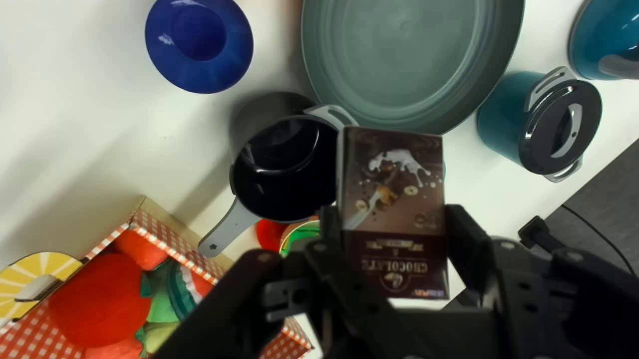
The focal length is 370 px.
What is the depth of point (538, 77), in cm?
42.6
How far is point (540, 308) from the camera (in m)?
0.09
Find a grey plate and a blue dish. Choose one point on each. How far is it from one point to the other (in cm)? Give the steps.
Grey plate: pixel (407, 58), depth: about 41.8 cm
Blue dish: pixel (198, 35), depth: about 34.5 cm
Gap across the image: about 21.4 cm
Depth gap = 41.8 - 34.5 = 7.3 cm
Total distance = sqrt(gap across the image^2 + depth gap^2) = sqrt(21.4^2 + 7.3^2) = 22.6 cm
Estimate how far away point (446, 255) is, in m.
0.15
